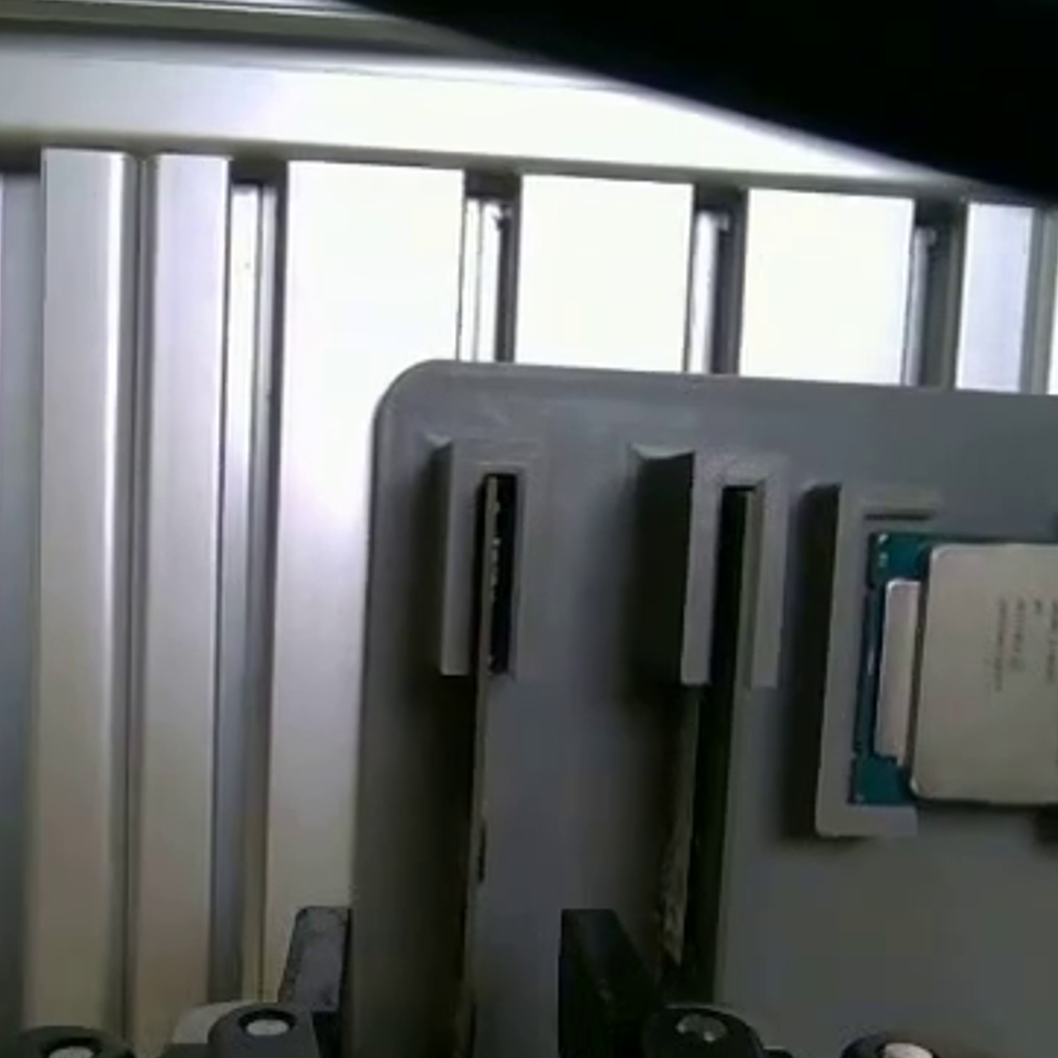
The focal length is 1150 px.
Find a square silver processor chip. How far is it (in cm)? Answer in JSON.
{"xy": [1030, 650], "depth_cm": 18.6}
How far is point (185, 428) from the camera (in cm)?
19.9
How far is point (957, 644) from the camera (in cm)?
18.5
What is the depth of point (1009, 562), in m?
0.185
